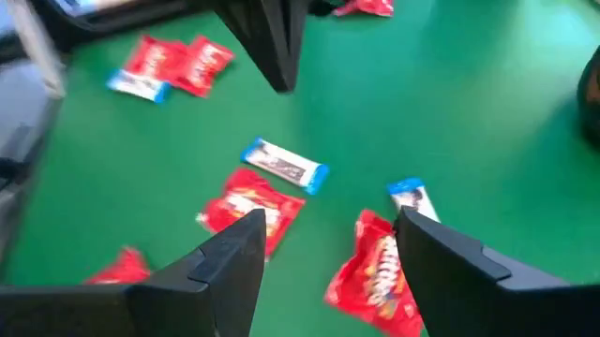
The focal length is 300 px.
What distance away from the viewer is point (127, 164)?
0.350 m

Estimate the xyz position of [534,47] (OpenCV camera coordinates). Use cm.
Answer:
(26.8, -14.2, 35.1)

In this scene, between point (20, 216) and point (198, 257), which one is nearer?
point (198, 257)

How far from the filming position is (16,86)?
451mm

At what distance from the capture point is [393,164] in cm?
30.1

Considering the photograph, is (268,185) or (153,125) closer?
(268,185)

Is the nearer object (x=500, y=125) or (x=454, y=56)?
(x=500, y=125)

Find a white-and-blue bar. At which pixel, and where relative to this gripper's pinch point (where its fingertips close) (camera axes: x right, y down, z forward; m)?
[284,164], offset (-0.032, -0.023, 0.207)

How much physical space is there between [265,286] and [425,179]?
0.575 ft

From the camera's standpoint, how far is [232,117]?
1.192ft

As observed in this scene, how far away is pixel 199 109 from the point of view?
0.379m

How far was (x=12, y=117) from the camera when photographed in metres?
0.411

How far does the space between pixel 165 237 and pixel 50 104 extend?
0.303 meters

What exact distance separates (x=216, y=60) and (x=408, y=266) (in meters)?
0.377

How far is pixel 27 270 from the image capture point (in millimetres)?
299

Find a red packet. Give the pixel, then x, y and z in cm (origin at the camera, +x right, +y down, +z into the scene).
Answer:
(376, 279), at (5.5, 8.6, 23.5)

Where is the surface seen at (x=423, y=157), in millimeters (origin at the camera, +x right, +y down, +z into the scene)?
(117, -11, 300)

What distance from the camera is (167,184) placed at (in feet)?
1.074

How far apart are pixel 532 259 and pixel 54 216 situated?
18.16 inches
